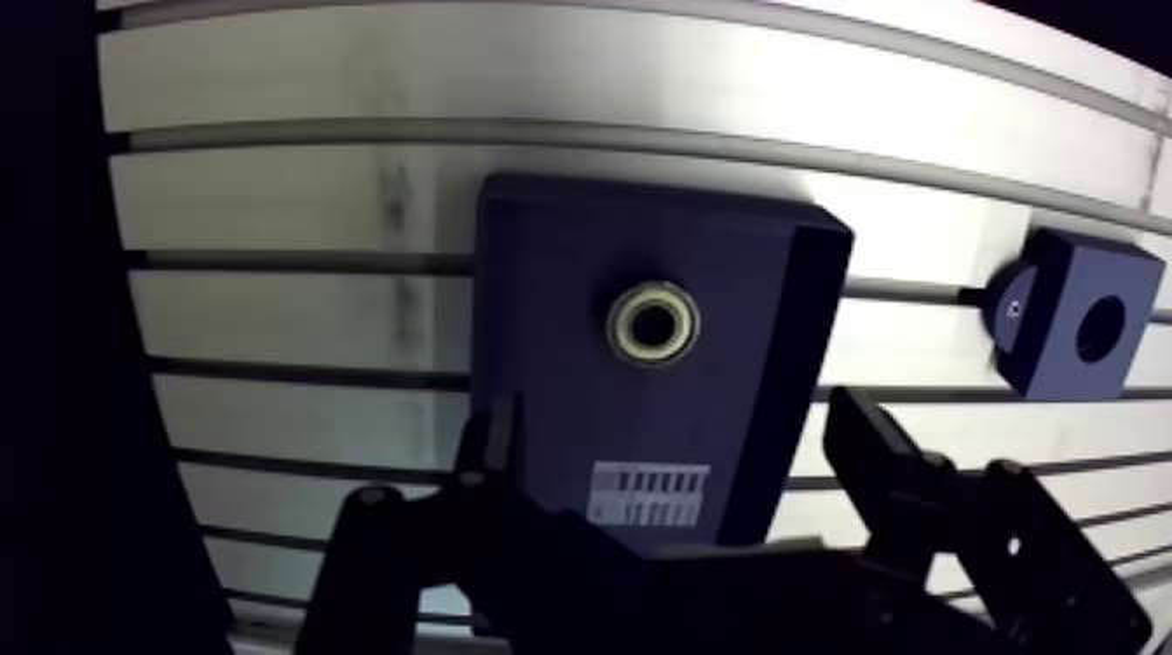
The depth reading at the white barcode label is 285 mm.
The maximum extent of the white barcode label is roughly 50 mm.
